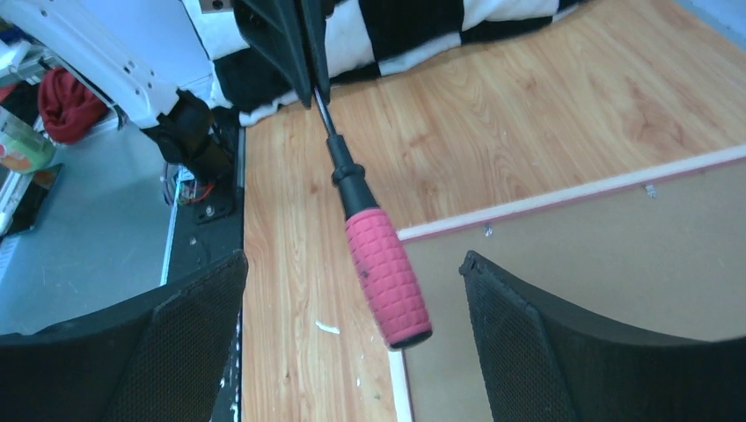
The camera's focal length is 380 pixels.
Is the handle at (387, 277) further left than the gripper is? Return JSON. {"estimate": false}
